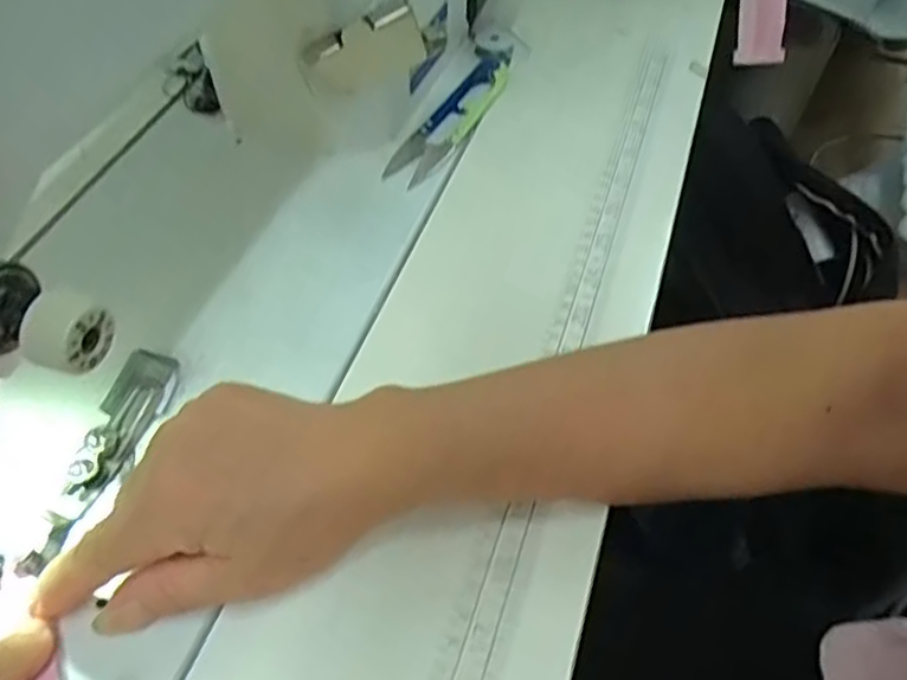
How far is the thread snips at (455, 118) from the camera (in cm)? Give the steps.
Opposite edges: (495, 52), (386, 179)
Actual size ≈ 10.1 cm
Apparent size = √((495 − 386)² + (179 − 52)²) = 167 px
Focal length ≈ 750 px
Distance from the camera = focal length × actual size / apparent size = 750 × 10.1 / 167 = 45.4 cm
